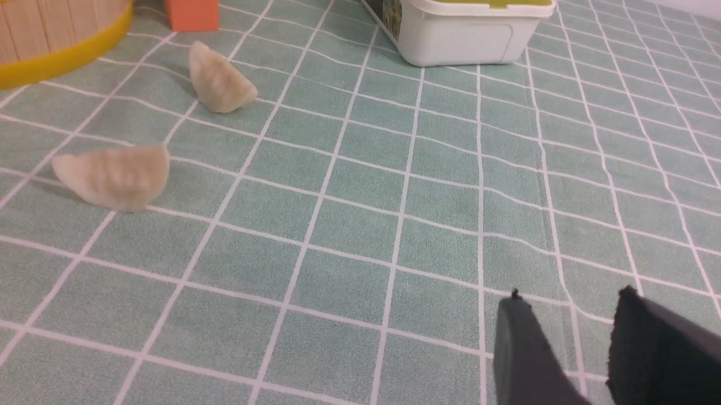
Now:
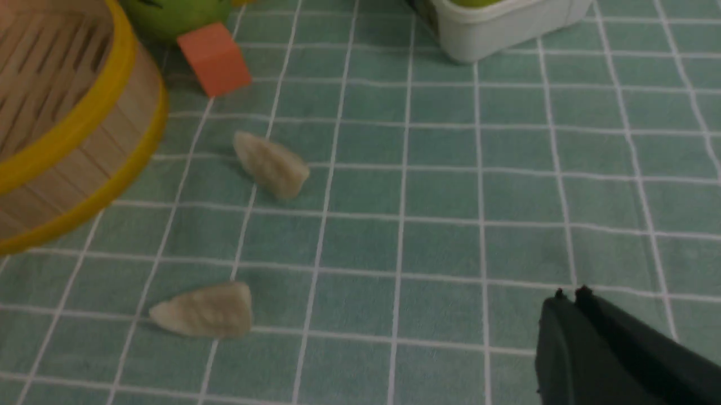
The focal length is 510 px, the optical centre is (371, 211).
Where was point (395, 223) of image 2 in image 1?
[328, 157]
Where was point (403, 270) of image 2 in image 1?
[327, 193]
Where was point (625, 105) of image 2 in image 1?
[542, 124]
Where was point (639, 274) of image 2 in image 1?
[538, 238]
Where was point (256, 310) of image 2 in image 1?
[169, 193]
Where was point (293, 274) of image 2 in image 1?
[216, 173]
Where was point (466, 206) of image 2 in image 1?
[396, 159]
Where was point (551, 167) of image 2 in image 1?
[474, 149]
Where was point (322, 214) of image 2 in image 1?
[258, 136]
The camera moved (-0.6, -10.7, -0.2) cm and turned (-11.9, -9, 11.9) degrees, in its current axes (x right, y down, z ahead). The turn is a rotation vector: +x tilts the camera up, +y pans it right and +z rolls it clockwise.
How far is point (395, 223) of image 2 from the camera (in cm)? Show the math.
In image 1: (328, 157)
Lens distortion: small
With the camera's turn undone = (328, 157) rotated by (11.9, 9, -11.9) degrees = (386, 49)
Disparity in y = 49 - 223 = -174 px
Pixels from centre = 49 - 211 = -162 px
Depth = (focal length × move down - pixels from centre × move ahead) / disparity = (510 × (-10.7) - (-162) × (-0.2)) / (-174) = (-5457 - 32.4) / (-174) = -5489.4 / (-174) = 31.5 cm
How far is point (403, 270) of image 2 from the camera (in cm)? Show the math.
In image 1: (327, 193)
Lens distortion: small
With the camera's turn undone = (327, 193) rotated by (11.9, 9, -11.9) degrees = (393, 87)
Disparity in y = 87 - 270 = -183 px
Pixels from centre = 87 - 211 = -124 px
Depth = (focal length × move down - pixels from centre × move ahead) / disparity = (510 × (-10.7) - (-124) × (-0.2)) / (-183) = (-5457 - 24.8) / (-183) = -5481.8 / (-183) = 30.0 cm
